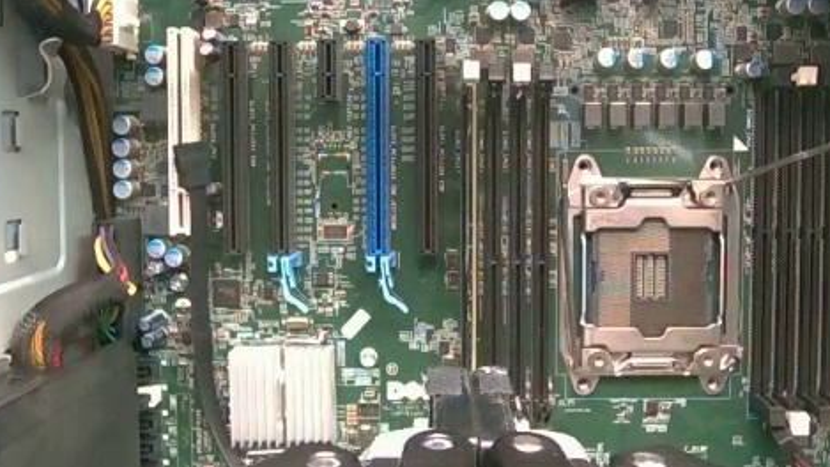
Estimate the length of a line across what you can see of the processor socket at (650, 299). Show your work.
Real size ≈ 8.4 cm
Opposite edges: (650, 179), (650, 374)
Size in pixels = 374 - 179 = 195 px
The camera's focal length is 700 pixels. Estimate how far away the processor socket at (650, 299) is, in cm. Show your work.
Depth = focal length · real size / size in pixels = 700 · 8.4 / 195 = 30.2 cm
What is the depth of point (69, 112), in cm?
28.5
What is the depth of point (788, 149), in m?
0.299
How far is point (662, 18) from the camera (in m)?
0.301
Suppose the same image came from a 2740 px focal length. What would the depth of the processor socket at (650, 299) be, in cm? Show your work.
Depth = focal length · real size / size in pixels = 2740 · 8.4 / 195 = 118.0 cm
